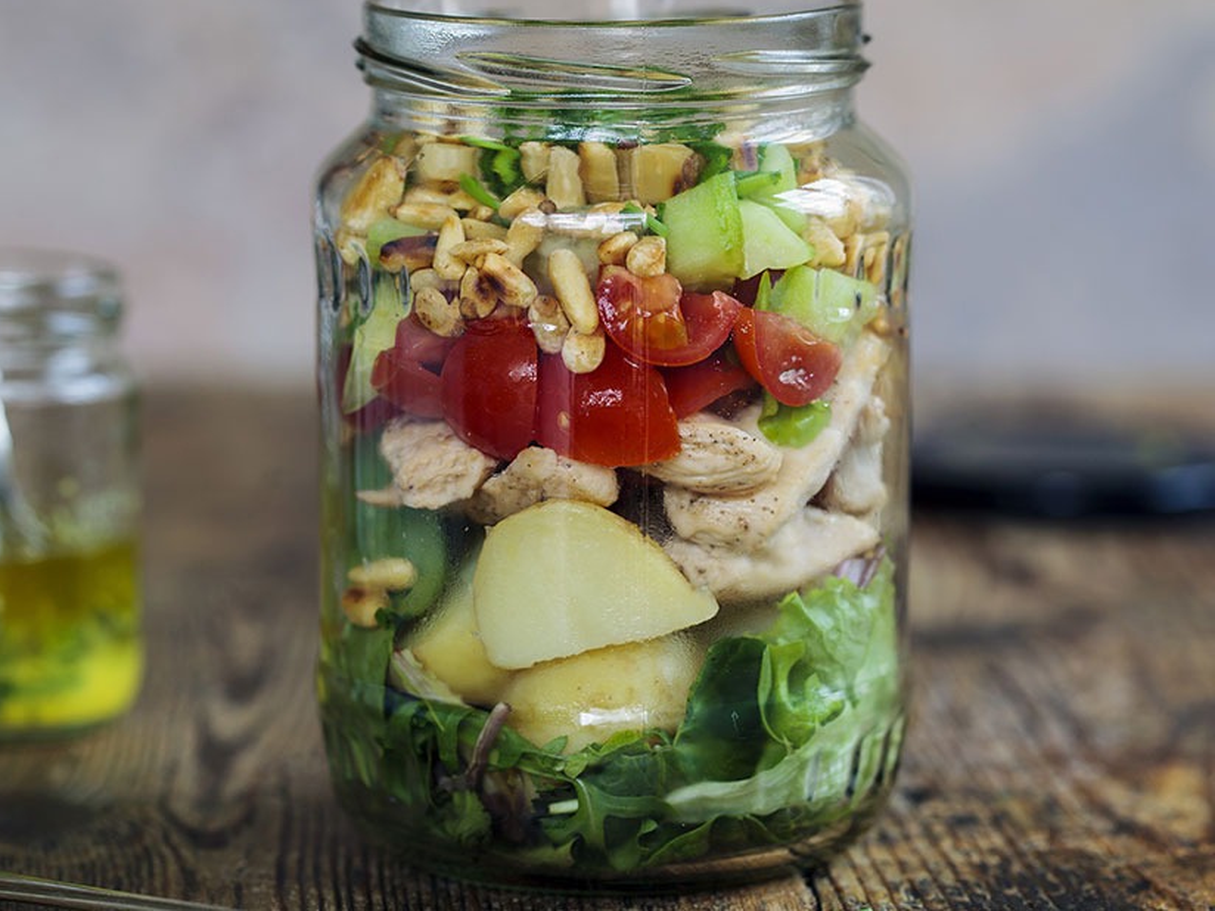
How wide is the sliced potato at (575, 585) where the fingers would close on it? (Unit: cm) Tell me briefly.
The span of the sliced potato at (575, 585) from edge to edge is 2.5 cm.
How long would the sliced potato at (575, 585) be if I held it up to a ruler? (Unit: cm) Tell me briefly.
The maximum extent of the sliced potato at (575, 585) is roughly 3.9 cm.
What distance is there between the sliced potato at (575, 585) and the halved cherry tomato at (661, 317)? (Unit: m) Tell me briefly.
From the sliced potato at (575, 585) to the halved cherry tomato at (661, 317) it is 0.046 m.
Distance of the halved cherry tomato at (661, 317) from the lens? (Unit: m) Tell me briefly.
The halved cherry tomato at (661, 317) is at a depth of 0.490 m.
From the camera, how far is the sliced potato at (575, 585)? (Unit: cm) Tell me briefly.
Along the camera's viewing axis, the sliced potato at (575, 585) is 49.5 cm out.
